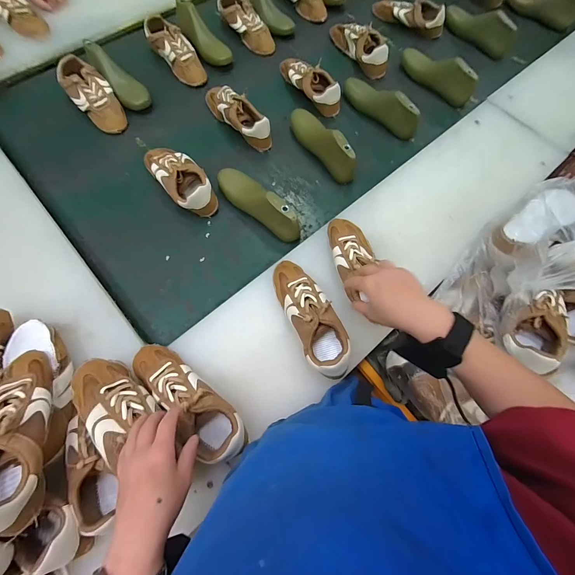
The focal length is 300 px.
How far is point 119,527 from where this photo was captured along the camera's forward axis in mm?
278

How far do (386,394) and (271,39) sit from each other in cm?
101.1

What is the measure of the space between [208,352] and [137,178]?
1.537ft

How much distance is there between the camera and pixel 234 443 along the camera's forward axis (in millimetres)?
413

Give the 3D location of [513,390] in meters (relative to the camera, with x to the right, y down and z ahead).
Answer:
(0.233, 0.106, 0.306)

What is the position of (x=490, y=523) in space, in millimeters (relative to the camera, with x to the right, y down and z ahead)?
(94, 109, 137)

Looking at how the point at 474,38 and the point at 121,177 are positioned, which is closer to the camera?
the point at 121,177

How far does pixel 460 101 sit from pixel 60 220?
105.0 cm

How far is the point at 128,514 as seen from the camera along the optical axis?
28.4 centimetres

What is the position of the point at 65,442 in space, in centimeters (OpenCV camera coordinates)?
(-31.2, 21.8, 41.7)

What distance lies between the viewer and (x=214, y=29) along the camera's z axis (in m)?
0.903

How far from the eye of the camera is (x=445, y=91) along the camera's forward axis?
32.38 inches

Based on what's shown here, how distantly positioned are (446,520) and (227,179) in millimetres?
673

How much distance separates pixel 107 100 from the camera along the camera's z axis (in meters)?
0.731

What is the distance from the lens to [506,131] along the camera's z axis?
71.6 centimetres

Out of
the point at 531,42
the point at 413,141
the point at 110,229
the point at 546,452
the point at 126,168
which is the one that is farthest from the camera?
the point at 531,42

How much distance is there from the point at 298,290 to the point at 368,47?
2.551 feet

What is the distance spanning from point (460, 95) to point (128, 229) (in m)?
0.922

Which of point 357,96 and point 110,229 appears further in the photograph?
point 357,96

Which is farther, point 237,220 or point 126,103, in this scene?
point 126,103

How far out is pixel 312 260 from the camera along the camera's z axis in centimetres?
57.8

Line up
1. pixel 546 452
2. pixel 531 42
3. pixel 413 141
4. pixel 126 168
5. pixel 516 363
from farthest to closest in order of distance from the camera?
pixel 531 42 > pixel 413 141 > pixel 126 168 > pixel 516 363 > pixel 546 452

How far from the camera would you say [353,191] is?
2.298 feet
